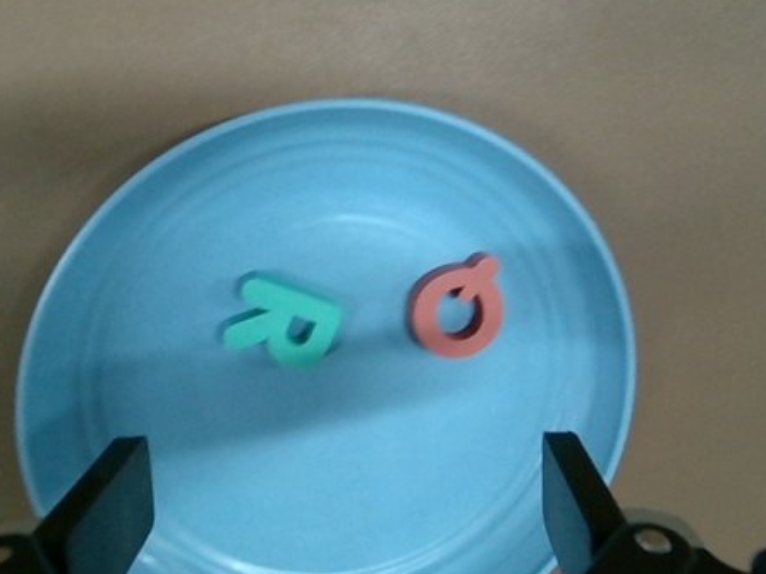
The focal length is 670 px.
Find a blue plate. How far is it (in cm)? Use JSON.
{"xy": [366, 480], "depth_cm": 23.9}
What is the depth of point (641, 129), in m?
0.245
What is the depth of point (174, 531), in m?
0.225
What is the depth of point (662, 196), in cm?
25.1
